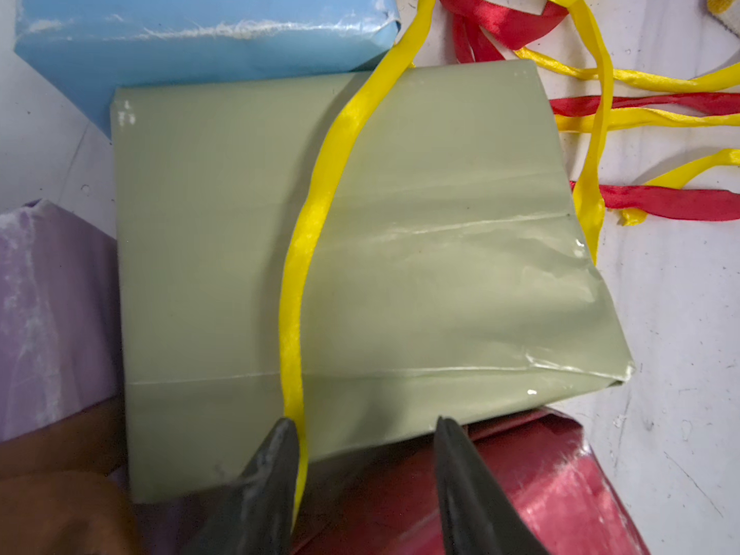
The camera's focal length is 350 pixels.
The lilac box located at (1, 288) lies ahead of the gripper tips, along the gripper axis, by 19 millimetres.
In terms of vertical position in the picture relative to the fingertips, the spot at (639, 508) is further down.
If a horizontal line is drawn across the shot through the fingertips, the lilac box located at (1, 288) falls above it.
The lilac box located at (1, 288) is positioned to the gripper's left.
